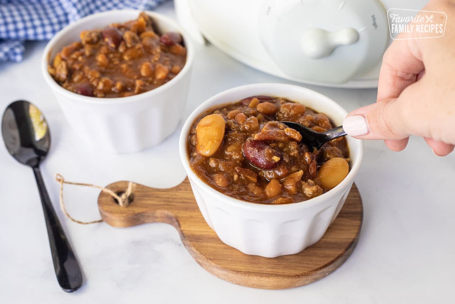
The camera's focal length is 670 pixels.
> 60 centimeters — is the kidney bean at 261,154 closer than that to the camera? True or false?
True
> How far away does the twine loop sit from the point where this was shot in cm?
41.3
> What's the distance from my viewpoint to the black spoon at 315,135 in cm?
38.5
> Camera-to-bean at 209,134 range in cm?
37.7
